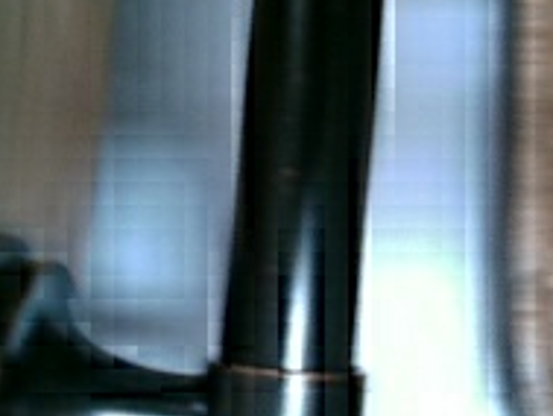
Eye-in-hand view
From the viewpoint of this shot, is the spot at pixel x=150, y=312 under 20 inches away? yes
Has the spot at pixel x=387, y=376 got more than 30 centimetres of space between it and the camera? no
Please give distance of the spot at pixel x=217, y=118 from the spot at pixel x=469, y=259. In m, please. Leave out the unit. 0.071
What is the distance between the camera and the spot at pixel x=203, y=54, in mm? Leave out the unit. 223
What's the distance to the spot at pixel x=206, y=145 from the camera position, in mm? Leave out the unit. 221
